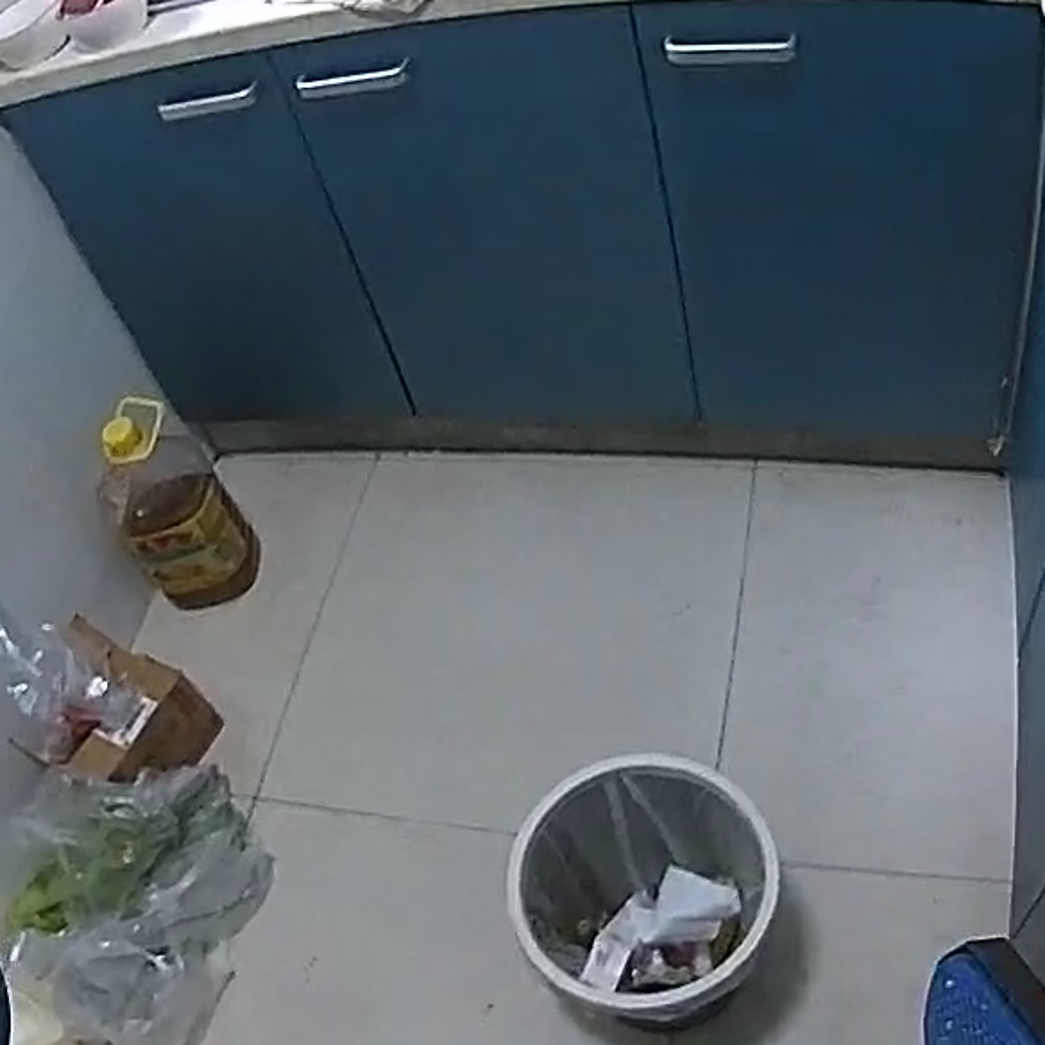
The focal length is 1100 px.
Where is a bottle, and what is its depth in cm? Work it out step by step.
Position in the image: (169, 501)
Endpoints: (118, 535), (218, 476)
Size in pixels = √((218 − 118)² + (535 − 476)²) = 116 px
True size ≈ 17.0 cm
Distance = focal length × true size ÷ size in pixels = 1100 × 17.0 ÷ 116 = 161.2 cm
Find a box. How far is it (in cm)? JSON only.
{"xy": [179, 718], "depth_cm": 146.8}
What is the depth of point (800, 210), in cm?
114.0
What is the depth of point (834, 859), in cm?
121.6
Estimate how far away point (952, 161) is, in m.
1.018
